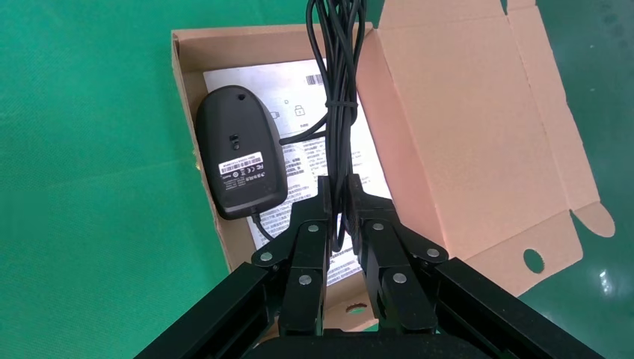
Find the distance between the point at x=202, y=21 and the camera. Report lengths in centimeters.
The depth is 27.9 centimeters.
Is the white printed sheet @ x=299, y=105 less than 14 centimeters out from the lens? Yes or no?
No
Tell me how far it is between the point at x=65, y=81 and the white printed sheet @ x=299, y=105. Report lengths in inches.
They're about 7.0 inches apart.
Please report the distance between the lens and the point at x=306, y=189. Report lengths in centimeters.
Estimated at 28.9 centimeters.
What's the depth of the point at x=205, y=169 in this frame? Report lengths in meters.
0.235 meters.
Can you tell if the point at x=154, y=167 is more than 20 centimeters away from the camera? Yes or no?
Yes
